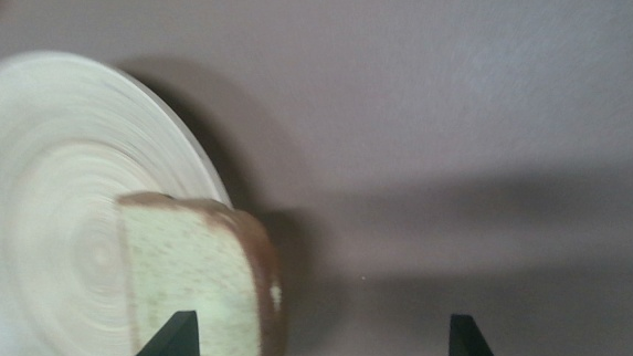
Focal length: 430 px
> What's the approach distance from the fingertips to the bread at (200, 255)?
roughly 7.0 cm
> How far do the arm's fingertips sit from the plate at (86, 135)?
roughly 24.2 cm
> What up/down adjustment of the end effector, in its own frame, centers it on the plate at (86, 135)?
6.8 cm up
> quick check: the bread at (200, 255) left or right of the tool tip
left
